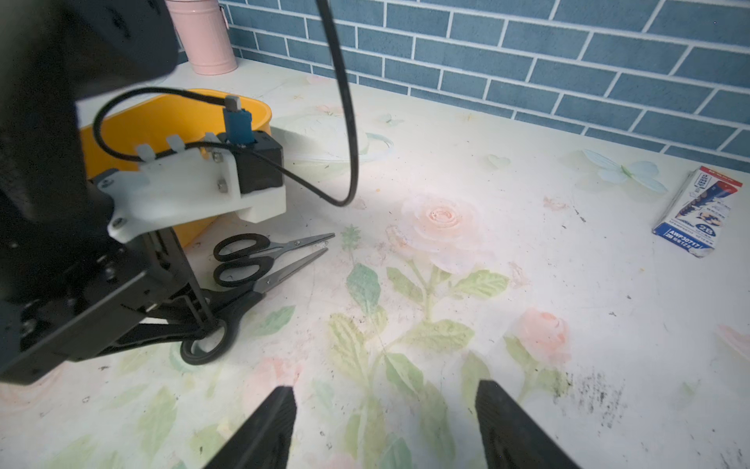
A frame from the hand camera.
The shorter scissors at 259,246: still ahead of the fingertips after they advance 400 millimeters in the direction they face? True or false?
=> false
Please estimate how far the longer scissors at 281,276 lies ahead of the gripper tips along its pointing axis. (in millimeters)
=> 151 millimeters
quick check: the shorter scissors at 259,246 left or right of the tool tip
=> left
